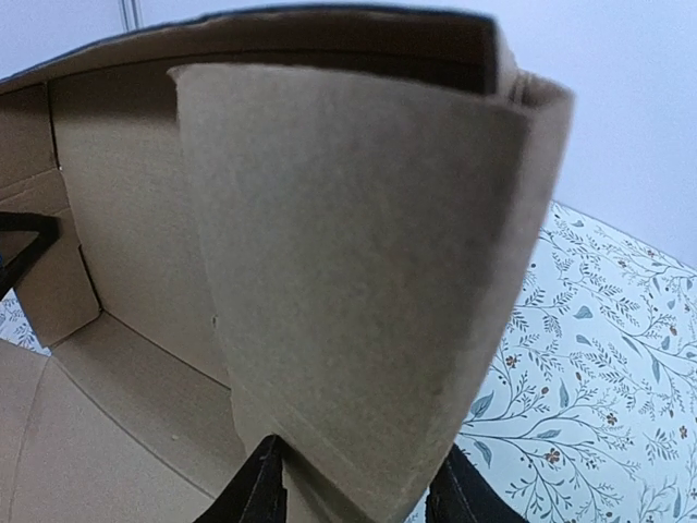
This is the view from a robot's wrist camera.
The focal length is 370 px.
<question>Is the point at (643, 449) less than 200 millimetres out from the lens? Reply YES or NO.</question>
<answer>NO</answer>
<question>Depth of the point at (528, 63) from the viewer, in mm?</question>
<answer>396 millimetres</answer>
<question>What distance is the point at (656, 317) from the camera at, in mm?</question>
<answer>388 millimetres</answer>
